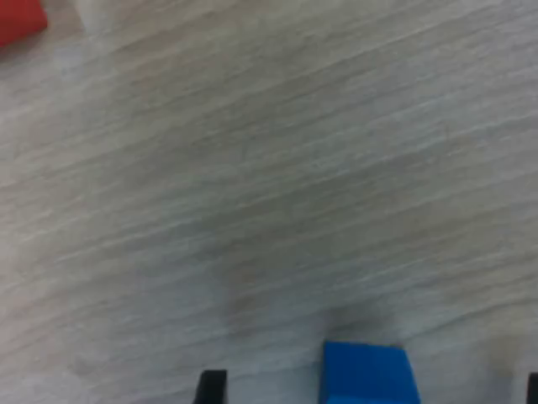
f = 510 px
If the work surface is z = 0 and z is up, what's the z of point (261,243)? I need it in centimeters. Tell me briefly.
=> Its height is 0.0 cm.
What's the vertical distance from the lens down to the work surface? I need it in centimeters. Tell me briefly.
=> It's 14.4 cm up.
